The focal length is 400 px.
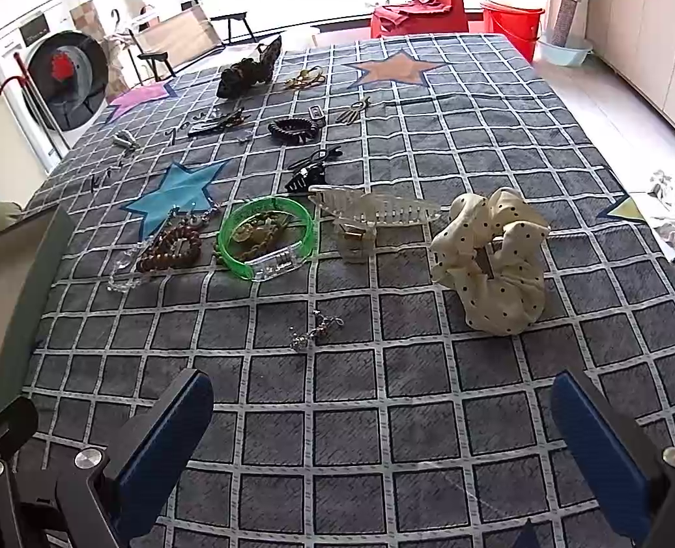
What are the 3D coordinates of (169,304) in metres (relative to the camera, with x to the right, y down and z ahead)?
(-0.134, 0.024, 0.298)

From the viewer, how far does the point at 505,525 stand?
6.36 inches

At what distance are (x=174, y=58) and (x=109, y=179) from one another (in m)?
1.460

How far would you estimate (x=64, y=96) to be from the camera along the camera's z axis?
1467 millimetres

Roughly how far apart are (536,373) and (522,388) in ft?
0.043

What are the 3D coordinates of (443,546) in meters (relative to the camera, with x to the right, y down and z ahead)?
(0.049, 0.138, 0.162)

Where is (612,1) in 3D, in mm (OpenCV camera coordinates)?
(1266, -1301, 1229)

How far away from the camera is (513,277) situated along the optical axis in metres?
0.230

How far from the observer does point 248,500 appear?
19.5cm

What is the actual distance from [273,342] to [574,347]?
193 millimetres

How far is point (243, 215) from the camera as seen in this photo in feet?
1.069

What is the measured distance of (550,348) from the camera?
0.716ft

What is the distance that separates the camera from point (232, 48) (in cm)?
168.3

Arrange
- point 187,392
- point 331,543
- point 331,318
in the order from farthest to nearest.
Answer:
1. point 331,318
2. point 331,543
3. point 187,392

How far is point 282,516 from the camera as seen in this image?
0.613 feet

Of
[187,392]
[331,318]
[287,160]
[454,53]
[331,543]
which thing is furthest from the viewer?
[454,53]

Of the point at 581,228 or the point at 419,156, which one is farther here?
the point at 419,156

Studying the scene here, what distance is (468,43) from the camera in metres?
0.549

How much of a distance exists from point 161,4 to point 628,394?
95.81 inches

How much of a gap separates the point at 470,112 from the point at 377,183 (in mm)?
157

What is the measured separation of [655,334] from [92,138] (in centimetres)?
78.7

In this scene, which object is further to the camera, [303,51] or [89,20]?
[89,20]

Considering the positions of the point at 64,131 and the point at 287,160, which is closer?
the point at 287,160
